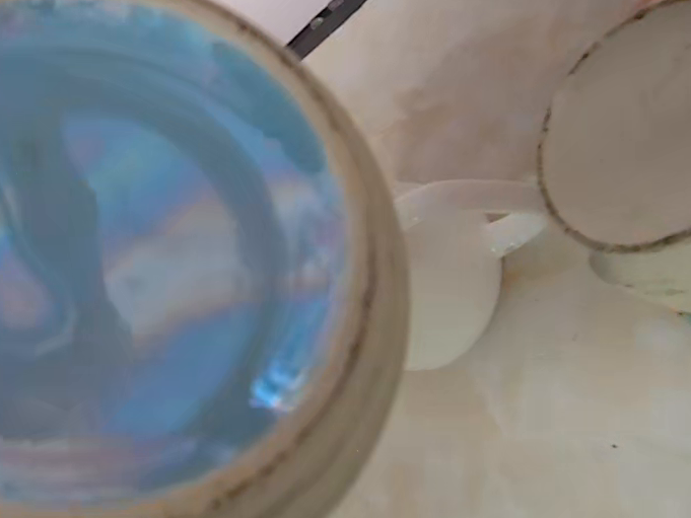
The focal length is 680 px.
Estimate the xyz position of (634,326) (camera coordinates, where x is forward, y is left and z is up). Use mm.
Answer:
(345, -108, -27)

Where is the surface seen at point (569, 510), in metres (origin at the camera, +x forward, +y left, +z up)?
(0.351, -0.088, -0.103)

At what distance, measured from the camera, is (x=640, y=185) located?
23.7 cm

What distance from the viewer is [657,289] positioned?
0.24 meters

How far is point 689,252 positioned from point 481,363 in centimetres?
18.6

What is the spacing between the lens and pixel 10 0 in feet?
0.25

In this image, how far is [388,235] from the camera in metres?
0.08

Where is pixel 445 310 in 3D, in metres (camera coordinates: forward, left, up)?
(0.380, -0.043, -0.024)

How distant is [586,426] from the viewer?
13.87 inches

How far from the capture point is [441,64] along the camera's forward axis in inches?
18.22

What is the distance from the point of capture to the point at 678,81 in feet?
0.77

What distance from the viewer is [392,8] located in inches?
20.06

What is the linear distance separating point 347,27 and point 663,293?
363 millimetres

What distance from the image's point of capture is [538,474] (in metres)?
0.36
